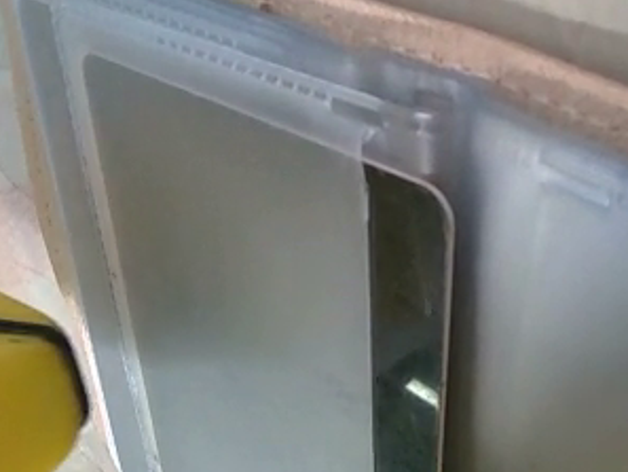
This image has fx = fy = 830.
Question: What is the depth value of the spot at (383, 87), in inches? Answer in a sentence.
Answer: Measured from the camera, the spot at (383, 87) is 3.0 inches away.

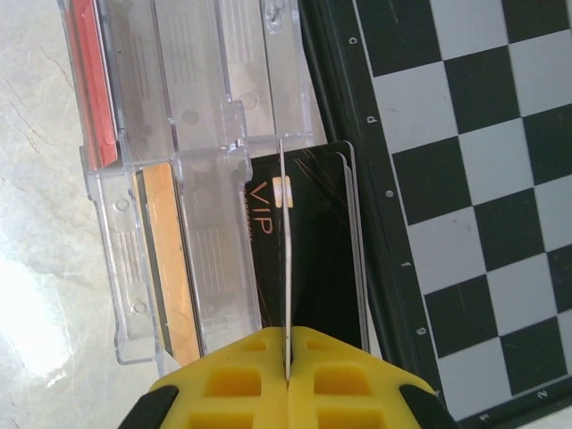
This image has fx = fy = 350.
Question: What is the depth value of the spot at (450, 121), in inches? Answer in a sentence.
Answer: Measured from the camera, the spot at (450, 121) is 7.3 inches away.

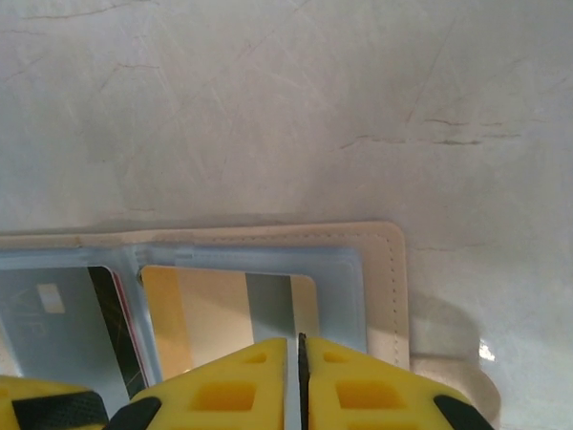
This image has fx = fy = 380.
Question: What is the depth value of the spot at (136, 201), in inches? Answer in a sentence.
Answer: Measured from the camera, the spot at (136, 201) is 4.6 inches away.

